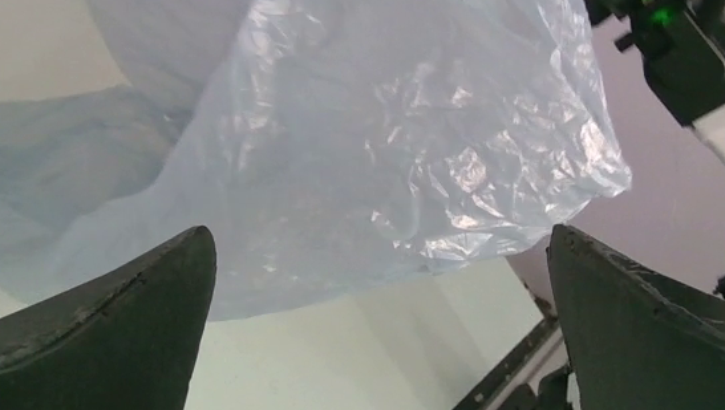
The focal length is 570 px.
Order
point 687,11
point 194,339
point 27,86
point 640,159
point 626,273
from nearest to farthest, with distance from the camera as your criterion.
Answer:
1. point 626,273
2. point 194,339
3. point 687,11
4. point 27,86
5. point 640,159

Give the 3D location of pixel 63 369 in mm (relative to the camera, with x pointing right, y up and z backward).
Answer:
(-42, -23, -82)

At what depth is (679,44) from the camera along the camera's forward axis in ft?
1.046

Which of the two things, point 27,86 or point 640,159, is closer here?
point 27,86

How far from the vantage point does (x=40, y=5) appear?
62.5 cm

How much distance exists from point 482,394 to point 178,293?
2.232 feet

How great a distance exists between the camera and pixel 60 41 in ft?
2.030

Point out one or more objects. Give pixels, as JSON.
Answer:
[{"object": "trash bag", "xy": [352, 113]}]

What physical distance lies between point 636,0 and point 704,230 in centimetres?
58.3

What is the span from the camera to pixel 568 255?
0.431ft

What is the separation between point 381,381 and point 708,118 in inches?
17.62

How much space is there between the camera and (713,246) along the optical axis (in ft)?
2.561

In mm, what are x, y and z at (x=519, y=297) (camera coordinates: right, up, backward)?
(245, -144, -887)

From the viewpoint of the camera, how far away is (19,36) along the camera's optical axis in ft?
1.944

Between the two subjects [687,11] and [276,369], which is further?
[276,369]

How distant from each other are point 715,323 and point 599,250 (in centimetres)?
3.6

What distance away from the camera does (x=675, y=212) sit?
80.3cm

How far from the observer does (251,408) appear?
553 millimetres
